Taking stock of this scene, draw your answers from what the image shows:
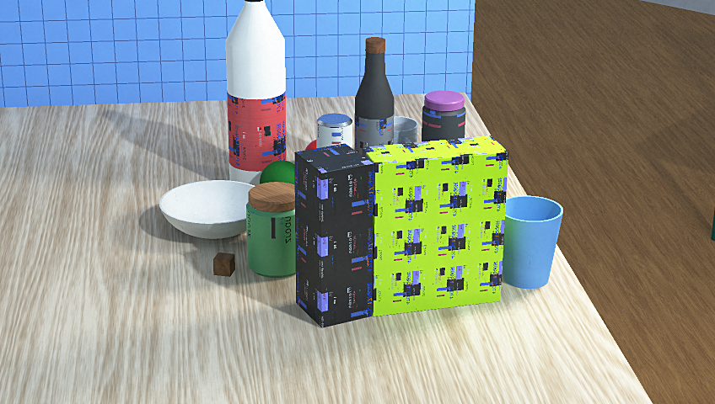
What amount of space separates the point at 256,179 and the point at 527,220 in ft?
1.618

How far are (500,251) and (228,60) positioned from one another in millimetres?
543

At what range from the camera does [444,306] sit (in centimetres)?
177.8

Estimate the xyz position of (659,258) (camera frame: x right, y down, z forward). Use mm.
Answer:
(727, 137, 3333)

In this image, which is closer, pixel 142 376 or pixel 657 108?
pixel 142 376

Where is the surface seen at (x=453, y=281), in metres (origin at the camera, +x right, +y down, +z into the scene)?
(0.122, 0.101, 1.766)

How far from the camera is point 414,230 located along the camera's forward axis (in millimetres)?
1722

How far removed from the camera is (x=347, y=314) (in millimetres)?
1737

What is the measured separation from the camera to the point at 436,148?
172.4 cm

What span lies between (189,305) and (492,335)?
39.1cm

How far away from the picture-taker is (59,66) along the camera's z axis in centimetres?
245.4

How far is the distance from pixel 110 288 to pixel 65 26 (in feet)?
2.492

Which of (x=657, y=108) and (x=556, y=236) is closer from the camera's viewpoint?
(x=556, y=236)

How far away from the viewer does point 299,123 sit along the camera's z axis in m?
2.408

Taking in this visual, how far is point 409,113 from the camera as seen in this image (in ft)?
8.072

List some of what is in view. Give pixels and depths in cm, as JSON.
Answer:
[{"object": "box", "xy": [334, 234], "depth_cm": 168.4}, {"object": "jar", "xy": [271, 230], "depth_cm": 182.1}]

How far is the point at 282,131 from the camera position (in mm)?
2098
